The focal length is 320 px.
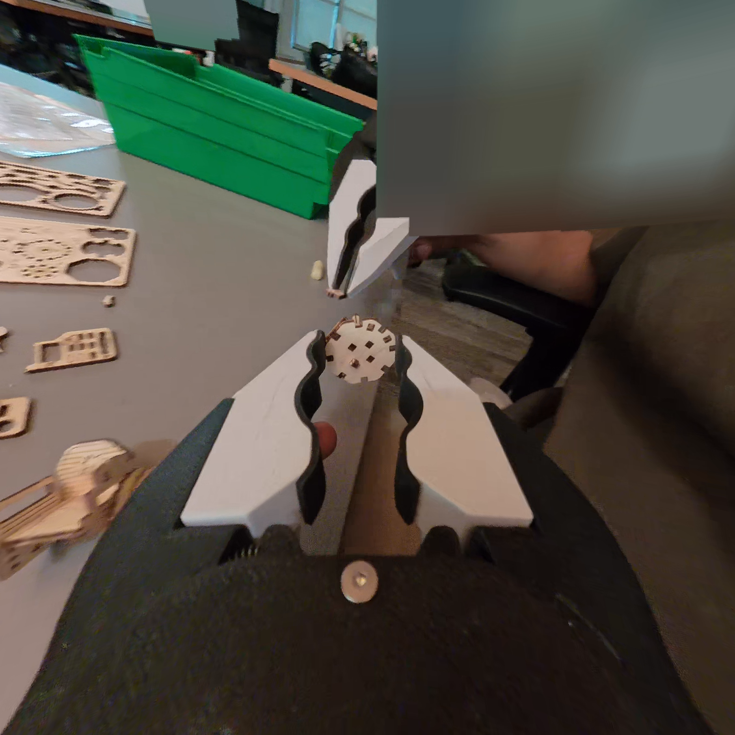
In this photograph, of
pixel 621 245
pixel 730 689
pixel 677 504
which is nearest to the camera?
pixel 730 689

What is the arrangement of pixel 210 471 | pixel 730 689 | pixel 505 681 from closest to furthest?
pixel 505 681
pixel 210 471
pixel 730 689

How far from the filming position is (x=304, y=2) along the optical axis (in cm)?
488.1

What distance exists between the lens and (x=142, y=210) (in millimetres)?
316

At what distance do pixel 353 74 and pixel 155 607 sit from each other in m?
1.708

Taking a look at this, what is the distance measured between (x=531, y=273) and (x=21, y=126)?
61.7 cm

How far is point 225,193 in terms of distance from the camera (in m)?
0.405

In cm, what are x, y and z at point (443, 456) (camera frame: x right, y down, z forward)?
(1.8, 2.1, 7.6)

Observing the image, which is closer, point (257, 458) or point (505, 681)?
point (505, 681)

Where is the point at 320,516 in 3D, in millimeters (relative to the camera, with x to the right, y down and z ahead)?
(-24, 74, 158)

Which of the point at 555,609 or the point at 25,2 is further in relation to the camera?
the point at 25,2

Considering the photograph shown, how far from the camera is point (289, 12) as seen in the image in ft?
16.185

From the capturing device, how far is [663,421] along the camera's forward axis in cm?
17.2

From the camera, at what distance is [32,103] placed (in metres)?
0.433

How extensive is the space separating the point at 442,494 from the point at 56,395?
7.92 inches

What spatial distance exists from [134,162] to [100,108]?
23.8 centimetres

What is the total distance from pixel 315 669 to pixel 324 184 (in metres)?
0.432

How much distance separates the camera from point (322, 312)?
28.1cm

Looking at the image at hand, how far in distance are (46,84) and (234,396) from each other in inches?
31.02

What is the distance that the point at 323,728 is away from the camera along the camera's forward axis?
1.48 inches

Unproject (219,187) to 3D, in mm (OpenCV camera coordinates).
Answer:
(-194, -235, 411)

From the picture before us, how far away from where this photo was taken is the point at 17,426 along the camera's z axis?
14.4 cm

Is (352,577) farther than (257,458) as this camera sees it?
No
